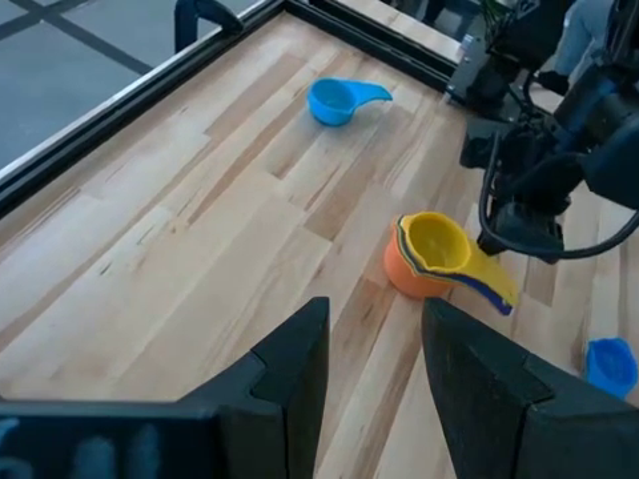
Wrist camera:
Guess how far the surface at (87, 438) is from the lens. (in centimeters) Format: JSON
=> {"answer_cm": 3.7}
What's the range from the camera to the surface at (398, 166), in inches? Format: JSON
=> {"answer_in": 22.9}
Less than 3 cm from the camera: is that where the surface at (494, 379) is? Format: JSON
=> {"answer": false}
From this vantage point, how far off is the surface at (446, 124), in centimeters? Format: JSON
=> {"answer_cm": 65.9}
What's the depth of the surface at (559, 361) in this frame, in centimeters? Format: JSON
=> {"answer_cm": 46.3}
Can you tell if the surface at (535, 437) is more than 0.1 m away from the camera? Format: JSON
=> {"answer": false}
